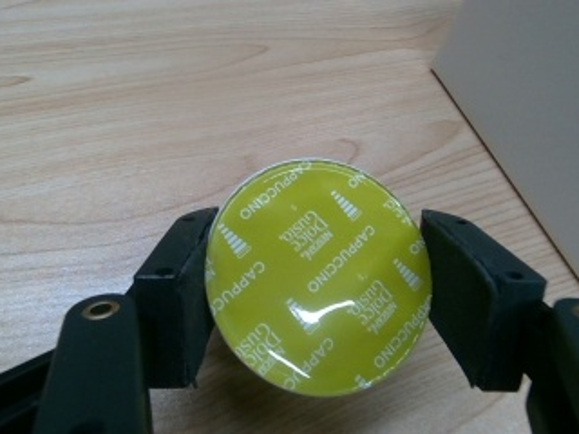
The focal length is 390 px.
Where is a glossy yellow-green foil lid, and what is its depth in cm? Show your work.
Pixel: (319, 284)
Edges: (318, 160), (318, 395)
Apparent span = 395 - 160 = 235 px
Physical span ~ 4.6 cm
Distance = focal length * physical span / apparent span = 390 * 4.6 / 235 = 7.6 cm
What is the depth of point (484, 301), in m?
0.070
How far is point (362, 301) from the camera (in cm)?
7.5
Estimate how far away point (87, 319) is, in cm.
6.3
